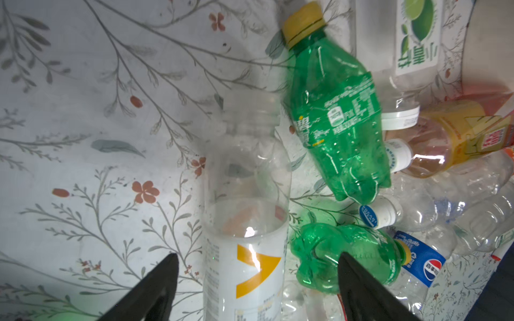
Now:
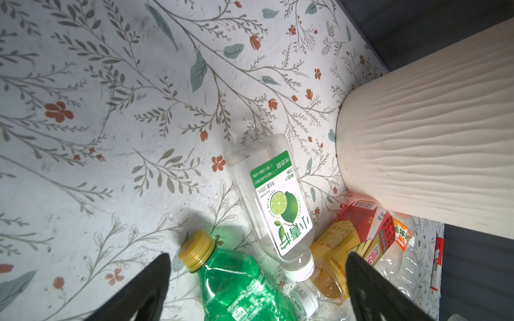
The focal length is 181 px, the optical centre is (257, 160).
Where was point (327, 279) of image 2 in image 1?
[430, 139]
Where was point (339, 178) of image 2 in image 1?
[458, 59]
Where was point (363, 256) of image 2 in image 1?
[484, 130]
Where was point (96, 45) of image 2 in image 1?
out of view
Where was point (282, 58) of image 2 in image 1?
out of view
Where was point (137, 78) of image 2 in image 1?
out of view
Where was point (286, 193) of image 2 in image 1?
out of view
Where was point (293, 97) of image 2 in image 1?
out of view
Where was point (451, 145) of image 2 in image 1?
out of view
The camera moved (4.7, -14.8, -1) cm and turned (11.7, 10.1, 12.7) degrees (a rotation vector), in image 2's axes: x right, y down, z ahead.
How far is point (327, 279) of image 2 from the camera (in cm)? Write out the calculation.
Same point in image 1: (430, 139)
Lens distortion: small, but non-square pixels can throw off triangulation
Estimated depth ≈ 21.5 cm
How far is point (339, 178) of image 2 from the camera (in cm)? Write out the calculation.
Same point in image 1: (458, 59)
Lens distortion: small, but non-square pixels can throw off triangulation
Estimated depth ≈ 31.3 cm
